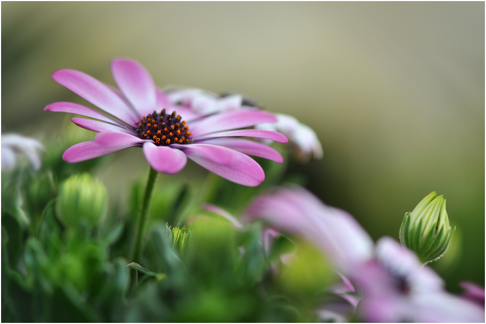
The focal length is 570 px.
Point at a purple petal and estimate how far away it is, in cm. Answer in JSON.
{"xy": [246, 134], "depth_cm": 12.6}
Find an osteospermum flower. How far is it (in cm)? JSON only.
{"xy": [164, 125], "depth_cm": 14.6}
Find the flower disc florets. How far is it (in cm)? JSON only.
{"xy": [163, 128], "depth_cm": 14.4}
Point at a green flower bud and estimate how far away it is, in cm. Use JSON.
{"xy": [427, 229], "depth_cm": 11.8}
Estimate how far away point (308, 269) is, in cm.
9.8
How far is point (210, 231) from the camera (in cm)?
10.4
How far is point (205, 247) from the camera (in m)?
0.10
